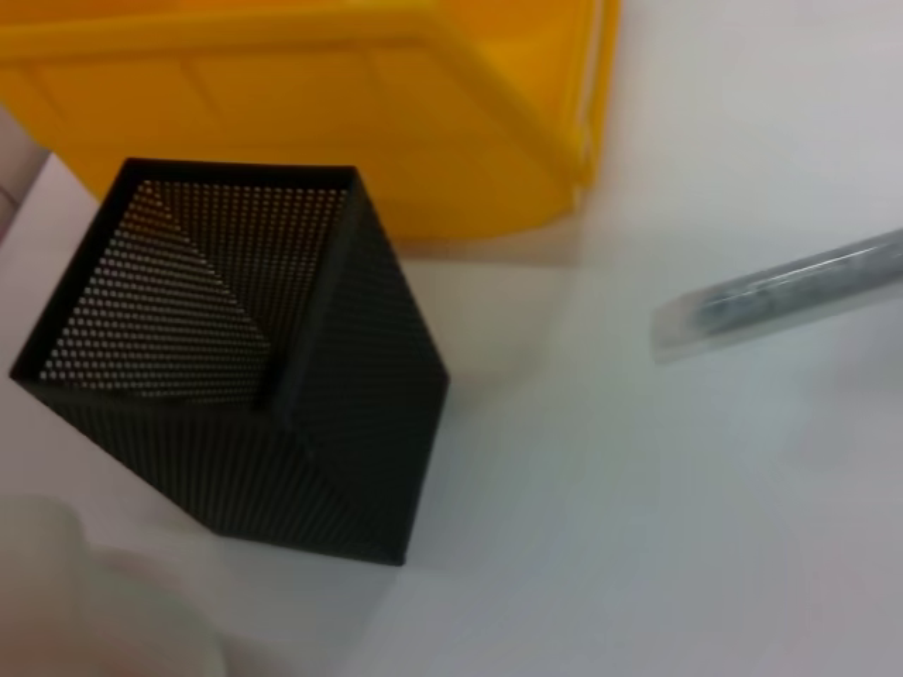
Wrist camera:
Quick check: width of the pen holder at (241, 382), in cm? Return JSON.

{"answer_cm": 12.9}

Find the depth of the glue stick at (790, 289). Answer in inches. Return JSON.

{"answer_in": 11.4}

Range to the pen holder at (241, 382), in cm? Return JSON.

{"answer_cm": 30.0}

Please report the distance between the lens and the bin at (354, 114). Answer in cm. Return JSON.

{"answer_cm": 28.5}

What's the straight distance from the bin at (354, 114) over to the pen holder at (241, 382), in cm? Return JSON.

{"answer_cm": 9.9}

